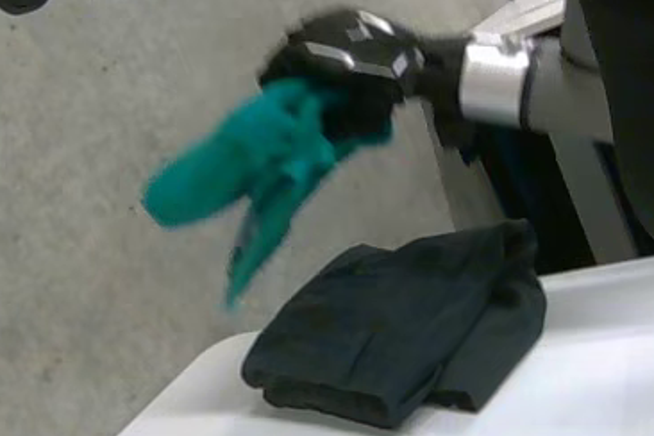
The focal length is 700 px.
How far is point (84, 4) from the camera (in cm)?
91.5
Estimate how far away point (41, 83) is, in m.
0.830
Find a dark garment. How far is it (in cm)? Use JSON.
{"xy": [427, 320], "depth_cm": 57.0}
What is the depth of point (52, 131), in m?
0.824
